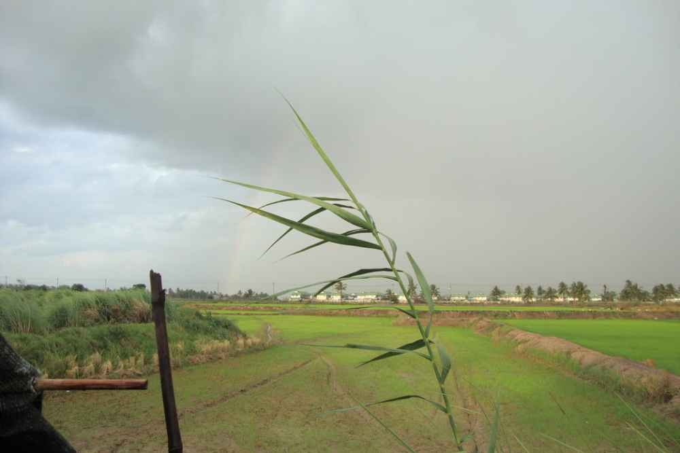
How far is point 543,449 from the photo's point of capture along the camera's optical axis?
215 inches

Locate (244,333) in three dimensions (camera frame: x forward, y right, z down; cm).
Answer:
(1558, -336, 375)

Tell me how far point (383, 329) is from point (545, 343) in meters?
11.5

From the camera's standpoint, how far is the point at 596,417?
268 inches

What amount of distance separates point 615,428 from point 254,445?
5.08 meters

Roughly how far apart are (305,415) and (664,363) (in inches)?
358

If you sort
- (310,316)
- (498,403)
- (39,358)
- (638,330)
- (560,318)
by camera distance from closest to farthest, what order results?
(498,403) → (39,358) → (638,330) → (560,318) → (310,316)

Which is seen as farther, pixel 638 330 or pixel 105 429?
pixel 638 330

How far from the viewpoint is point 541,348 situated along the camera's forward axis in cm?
1307

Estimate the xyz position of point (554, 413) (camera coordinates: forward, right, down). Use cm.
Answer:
(717, 347, 302)

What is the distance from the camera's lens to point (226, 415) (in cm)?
655

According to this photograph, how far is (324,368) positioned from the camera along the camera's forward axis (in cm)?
1138

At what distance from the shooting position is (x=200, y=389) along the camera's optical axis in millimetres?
8125

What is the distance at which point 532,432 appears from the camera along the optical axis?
604 cm

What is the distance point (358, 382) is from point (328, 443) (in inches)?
159

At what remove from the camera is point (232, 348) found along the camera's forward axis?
12.9m

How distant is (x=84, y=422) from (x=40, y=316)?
4313 mm

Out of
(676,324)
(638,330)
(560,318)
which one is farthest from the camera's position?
(560,318)

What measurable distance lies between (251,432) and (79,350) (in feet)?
14.9

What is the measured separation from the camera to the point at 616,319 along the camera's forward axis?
3136cm

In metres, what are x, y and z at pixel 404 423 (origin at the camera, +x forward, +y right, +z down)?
(6.45, 0.93, 2.87)

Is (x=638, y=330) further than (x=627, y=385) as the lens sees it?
Yes

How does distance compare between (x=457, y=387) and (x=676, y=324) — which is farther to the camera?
(x=676, y=324)
